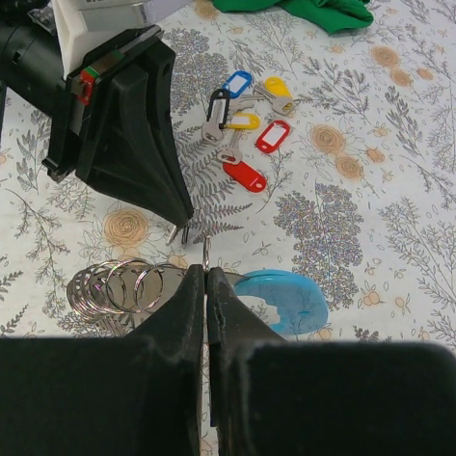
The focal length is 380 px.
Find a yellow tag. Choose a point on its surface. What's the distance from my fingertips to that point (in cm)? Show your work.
Where the fingertips would meet: pixel (207, 276), depth ≈ 14.9 cm
Yellow tag: pixel (275, 85), depth ≈ 43.5 cm
Forward = object depth − fingertip depth = 43.5 − 14.9 = 28.6 cm
Right of the fingertips ≈ 7.8 cm
Down from the fingertips ≈ -18.5 cm
Distance = √(forward² + right² + down²) = √(28.6² + 7.8² + (-18.5)²) = 34.9 cm
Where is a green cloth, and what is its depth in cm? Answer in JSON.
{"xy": [335, 12], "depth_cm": 48.4}
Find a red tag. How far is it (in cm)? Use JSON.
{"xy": [277, 132], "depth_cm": 40.1}
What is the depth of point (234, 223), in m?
0.349
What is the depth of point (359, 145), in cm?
41.2
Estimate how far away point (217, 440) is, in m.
0.073
